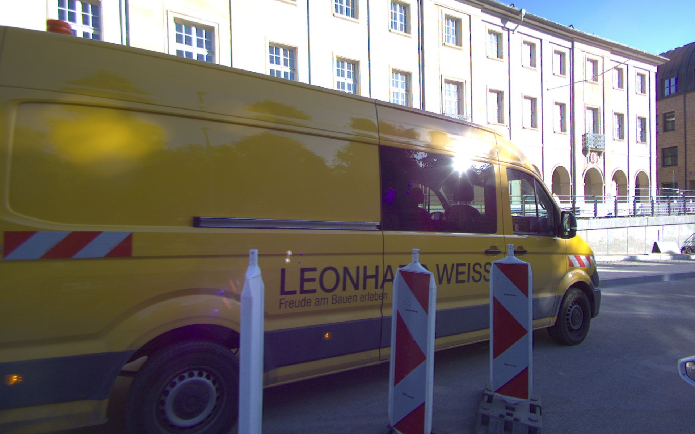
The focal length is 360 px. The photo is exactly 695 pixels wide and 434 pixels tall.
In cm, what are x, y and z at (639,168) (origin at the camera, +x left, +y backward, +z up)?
(-2505, -3087, 426)

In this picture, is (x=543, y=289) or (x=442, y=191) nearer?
(x=442, y=191)

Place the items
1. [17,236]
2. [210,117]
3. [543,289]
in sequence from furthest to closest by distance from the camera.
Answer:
1. [543,289]
2. [210,117]
3. [17,236]

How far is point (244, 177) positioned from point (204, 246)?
51 cm

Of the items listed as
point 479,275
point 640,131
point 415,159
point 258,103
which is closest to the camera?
point 258,103

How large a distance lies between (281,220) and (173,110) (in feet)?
3.15

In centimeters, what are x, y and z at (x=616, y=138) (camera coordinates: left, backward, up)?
(-2182, -2922, 642)

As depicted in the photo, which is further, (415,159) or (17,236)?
(415,159)

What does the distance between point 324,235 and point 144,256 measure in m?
1.18

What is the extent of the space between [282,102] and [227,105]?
0.40 meters

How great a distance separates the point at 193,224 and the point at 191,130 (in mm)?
584

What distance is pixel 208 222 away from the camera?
91.3 inches

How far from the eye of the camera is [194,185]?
228 cm

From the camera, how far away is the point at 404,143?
3179mm

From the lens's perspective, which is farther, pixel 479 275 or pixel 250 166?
pixel 479 275

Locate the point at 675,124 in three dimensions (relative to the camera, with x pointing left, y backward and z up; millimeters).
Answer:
(-35741, -39163, 10063)

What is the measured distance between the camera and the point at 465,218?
3.28 metres

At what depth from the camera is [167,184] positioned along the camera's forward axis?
87.7 inches

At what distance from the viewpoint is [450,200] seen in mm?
3473

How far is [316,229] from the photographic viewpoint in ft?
8.87

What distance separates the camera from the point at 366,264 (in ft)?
9.48

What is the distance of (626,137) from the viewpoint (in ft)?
97.8

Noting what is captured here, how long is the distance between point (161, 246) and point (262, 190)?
72 cm
